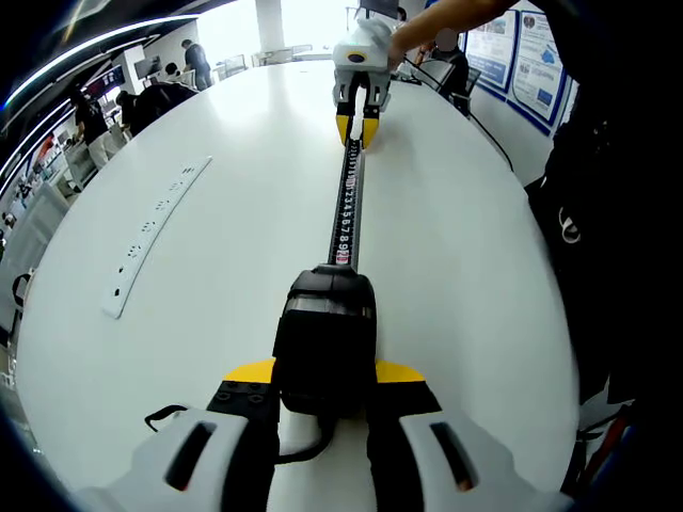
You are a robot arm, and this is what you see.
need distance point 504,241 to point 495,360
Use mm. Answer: It's about 150mm.
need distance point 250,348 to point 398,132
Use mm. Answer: It's about 415mm.
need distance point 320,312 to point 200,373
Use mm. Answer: It's about 139mm.
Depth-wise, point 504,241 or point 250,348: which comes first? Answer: Point 250,348.
